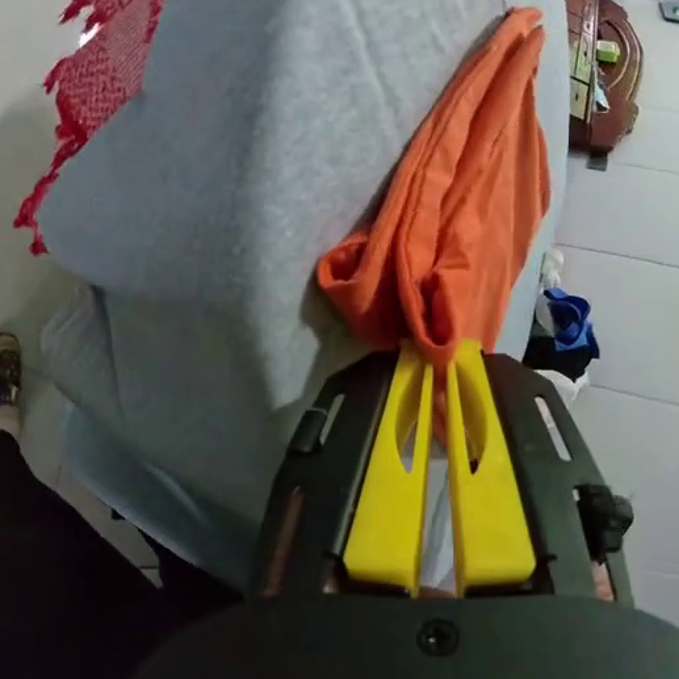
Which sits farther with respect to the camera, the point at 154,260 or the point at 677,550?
the point at 677,550

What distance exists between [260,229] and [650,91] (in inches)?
118.76

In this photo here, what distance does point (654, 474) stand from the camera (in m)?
1.052

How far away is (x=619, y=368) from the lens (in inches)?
50.19

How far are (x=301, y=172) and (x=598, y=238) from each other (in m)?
1.939

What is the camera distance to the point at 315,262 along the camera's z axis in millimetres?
170

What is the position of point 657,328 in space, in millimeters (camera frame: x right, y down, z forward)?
(1385, -57, 1221)

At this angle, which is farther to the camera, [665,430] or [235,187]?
[665,430]

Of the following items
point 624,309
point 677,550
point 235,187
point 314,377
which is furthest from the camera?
point 624,309

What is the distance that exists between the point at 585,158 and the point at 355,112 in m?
2.295

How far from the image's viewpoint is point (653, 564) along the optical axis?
3.047 ft

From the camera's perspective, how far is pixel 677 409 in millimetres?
1075

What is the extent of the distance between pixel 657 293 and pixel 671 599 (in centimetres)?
139.5

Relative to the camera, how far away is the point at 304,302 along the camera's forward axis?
0.559 feet

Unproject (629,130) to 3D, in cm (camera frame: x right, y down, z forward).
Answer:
(168.5, -134.7, 157.4)

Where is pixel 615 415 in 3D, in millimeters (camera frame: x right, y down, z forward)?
(1132, 325, 1225)

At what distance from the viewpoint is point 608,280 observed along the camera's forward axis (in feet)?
4.660

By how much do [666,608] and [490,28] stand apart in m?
1.884

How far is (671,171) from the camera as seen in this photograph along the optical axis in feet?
4.471

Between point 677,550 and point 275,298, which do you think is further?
point 677,550

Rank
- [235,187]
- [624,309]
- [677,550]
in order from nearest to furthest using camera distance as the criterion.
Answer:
[235,187] < [677,550] < [624,309]

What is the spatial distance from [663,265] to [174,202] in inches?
77.49

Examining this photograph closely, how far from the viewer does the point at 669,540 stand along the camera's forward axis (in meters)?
0.924
